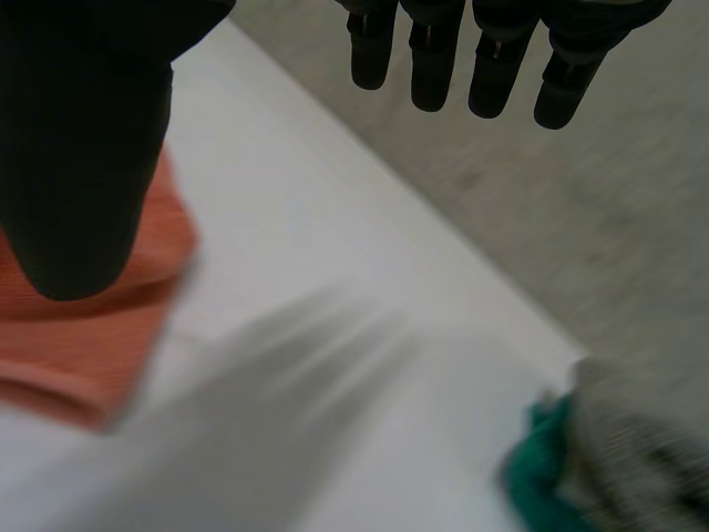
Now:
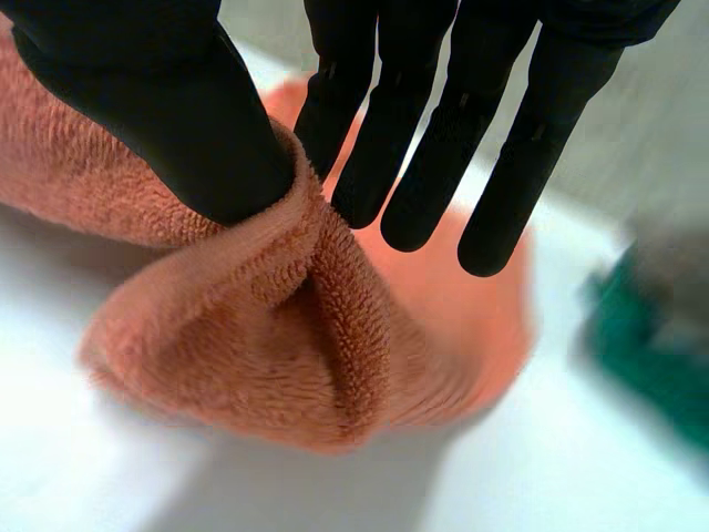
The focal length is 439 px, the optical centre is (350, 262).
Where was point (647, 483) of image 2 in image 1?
out of view
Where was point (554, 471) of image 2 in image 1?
out of view
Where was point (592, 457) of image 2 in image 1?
out of view
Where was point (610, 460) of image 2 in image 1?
out of view
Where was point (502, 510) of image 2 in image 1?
out of view
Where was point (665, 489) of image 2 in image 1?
out of view
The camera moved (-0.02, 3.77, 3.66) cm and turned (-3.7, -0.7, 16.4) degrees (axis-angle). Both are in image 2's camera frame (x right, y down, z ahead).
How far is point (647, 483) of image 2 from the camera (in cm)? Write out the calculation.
Same point in image 1: out of view, so can't triangulate
Depth by eye ≈ 22.5 cm
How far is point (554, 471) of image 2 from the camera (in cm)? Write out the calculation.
Same point in image 1: out of view, so can't triangulate
Depth by eye ≈ 20.9 cm
